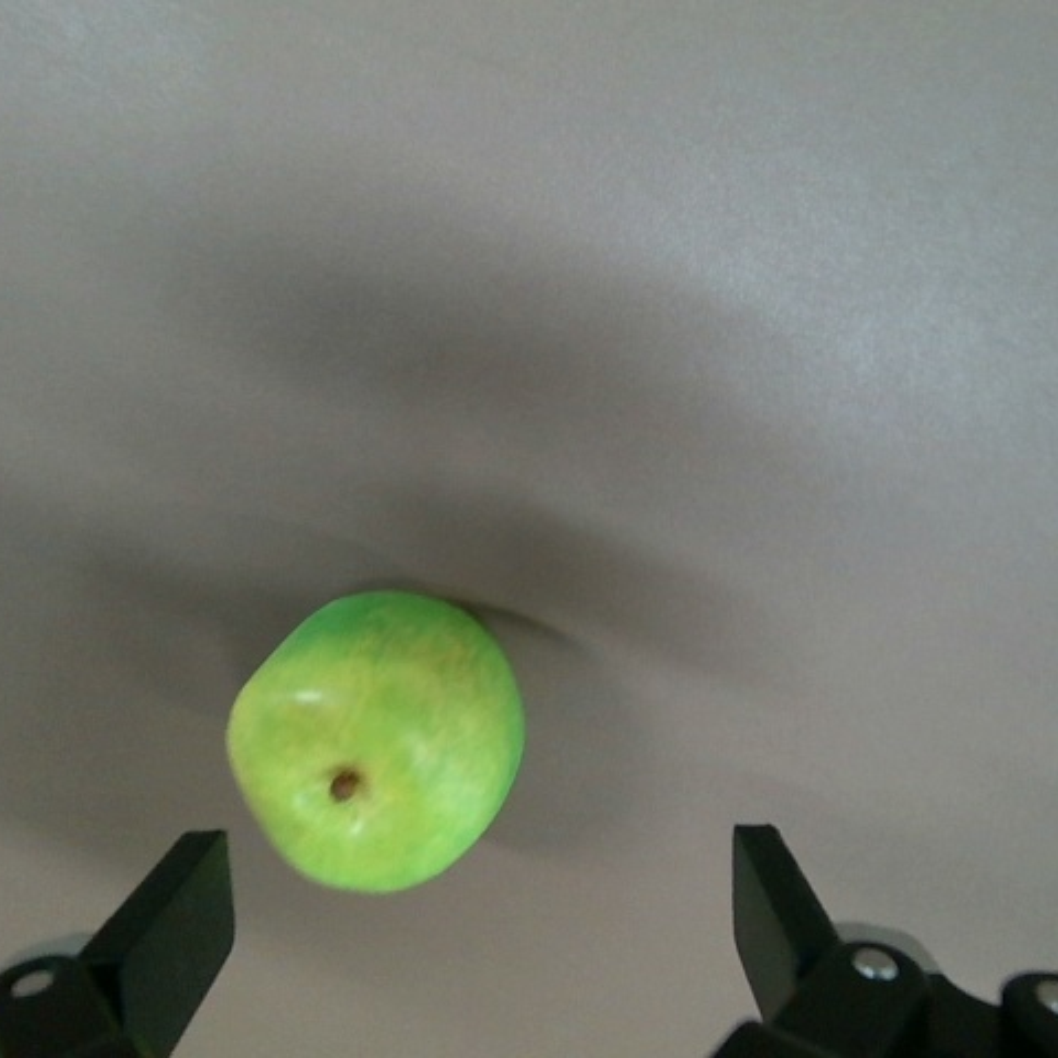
1. Ignore everything else; how wide is the apple @ 378,739? Give it in cm. Just the number.
8.0
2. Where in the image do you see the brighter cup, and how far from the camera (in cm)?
Not in this picture.
